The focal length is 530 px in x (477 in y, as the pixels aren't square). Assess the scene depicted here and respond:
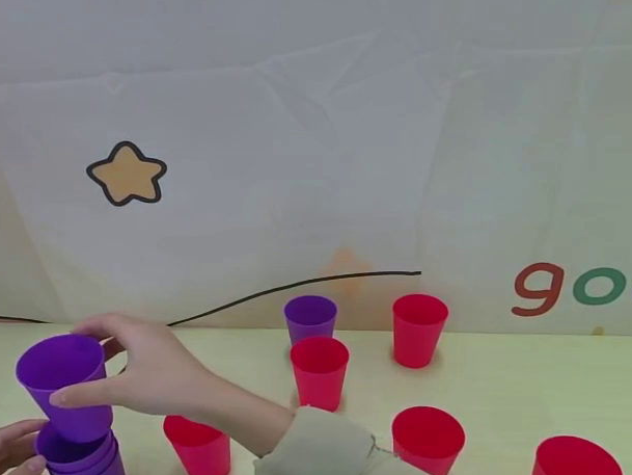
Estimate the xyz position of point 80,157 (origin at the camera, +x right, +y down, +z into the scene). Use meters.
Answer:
(-0.259, -0.098, 0.576)

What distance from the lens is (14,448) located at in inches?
16.14

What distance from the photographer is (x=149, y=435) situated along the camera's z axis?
539 mm

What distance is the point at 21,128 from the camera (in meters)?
0.569

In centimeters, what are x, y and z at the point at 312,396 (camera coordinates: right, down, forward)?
(-0.3, 18.9, 55.5)

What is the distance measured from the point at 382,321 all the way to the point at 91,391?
41.8 cm

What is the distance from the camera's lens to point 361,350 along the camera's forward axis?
66.0 centimetres

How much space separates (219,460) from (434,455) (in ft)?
0.641

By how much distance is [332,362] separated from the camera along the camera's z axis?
0.545m

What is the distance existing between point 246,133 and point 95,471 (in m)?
0.398

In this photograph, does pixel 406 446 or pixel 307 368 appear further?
pixel 307 368

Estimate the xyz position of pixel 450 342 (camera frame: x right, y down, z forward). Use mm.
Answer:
(168, 148, 677)

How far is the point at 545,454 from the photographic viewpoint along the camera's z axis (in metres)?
0.435

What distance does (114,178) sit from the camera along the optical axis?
58.8cm

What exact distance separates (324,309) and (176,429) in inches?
9.02

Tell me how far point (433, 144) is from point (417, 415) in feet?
1.009

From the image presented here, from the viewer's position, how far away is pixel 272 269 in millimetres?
660

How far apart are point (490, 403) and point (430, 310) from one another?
0.128 metres

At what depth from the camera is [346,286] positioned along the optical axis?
672 mm
